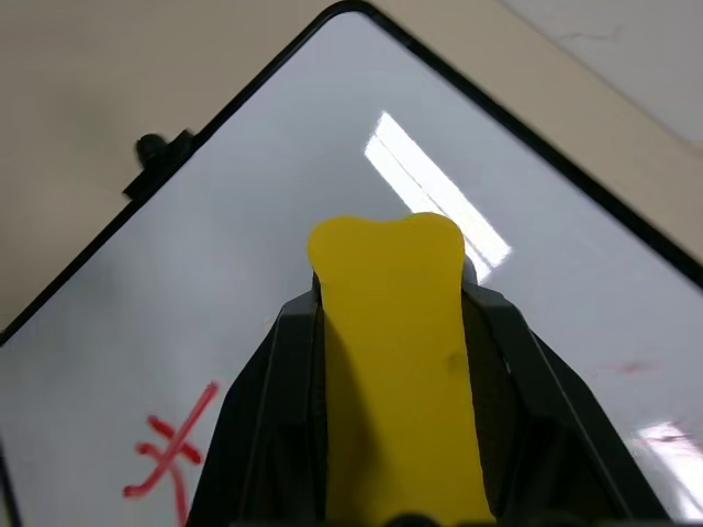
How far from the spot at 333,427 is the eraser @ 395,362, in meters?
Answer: 0.017m
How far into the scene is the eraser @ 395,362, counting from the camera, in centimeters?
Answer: 8.6cm
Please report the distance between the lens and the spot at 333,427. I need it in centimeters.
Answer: 8.4cm
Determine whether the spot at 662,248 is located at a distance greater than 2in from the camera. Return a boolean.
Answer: true
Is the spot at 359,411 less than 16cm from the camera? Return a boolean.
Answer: true
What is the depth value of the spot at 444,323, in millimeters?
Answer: 90mm
